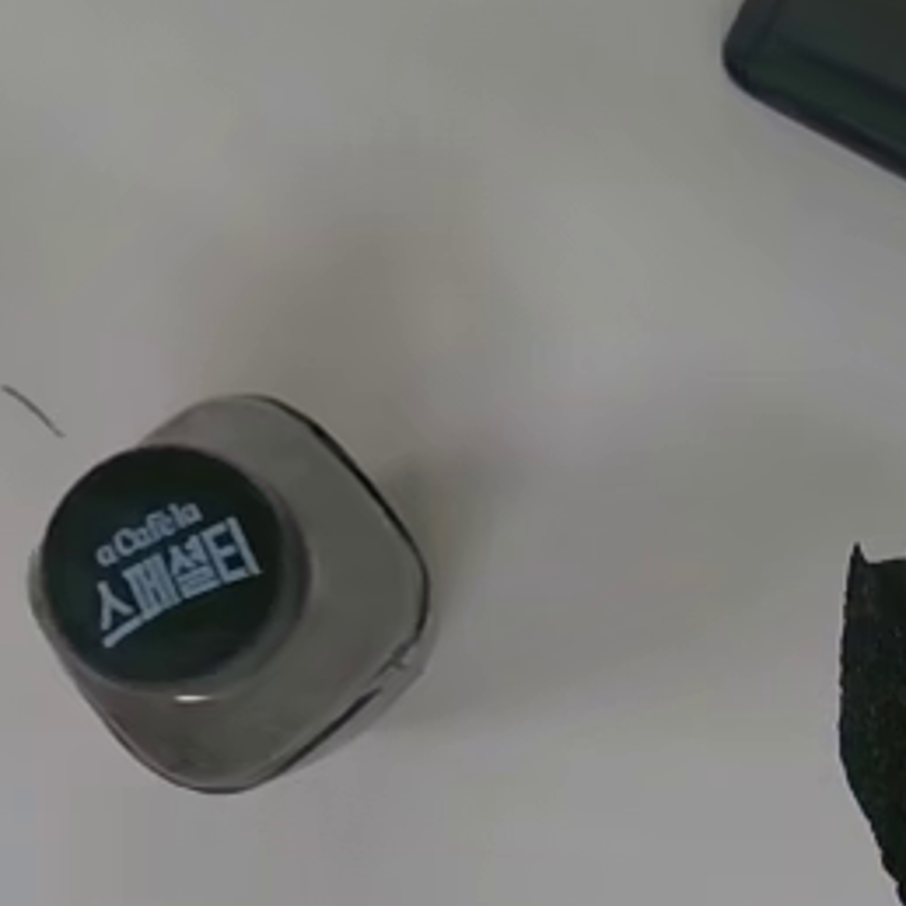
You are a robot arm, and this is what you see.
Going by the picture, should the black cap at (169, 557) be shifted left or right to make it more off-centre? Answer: left
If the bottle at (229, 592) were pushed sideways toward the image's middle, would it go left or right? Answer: right
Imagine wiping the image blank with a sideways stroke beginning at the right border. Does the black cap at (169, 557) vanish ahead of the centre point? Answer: no
